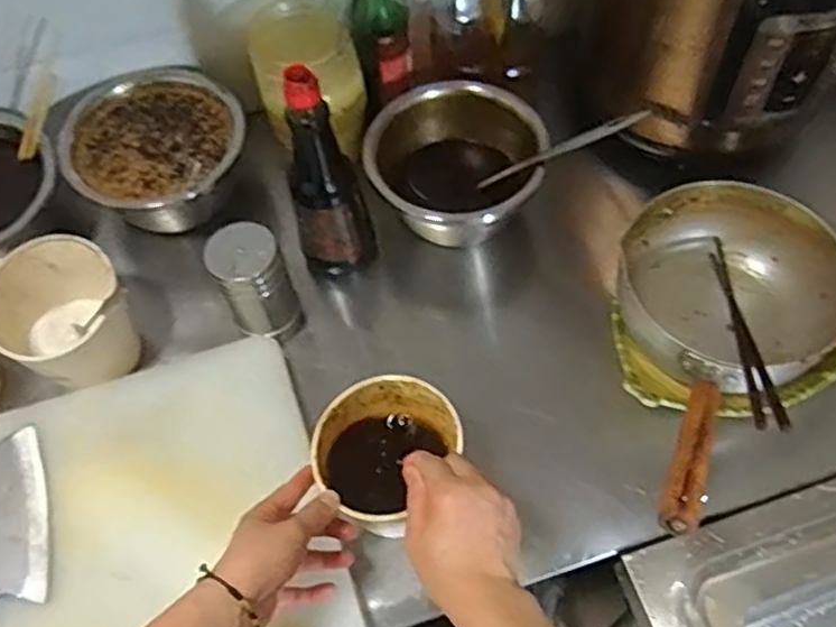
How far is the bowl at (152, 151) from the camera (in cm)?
76.3
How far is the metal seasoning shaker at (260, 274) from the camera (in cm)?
68.0
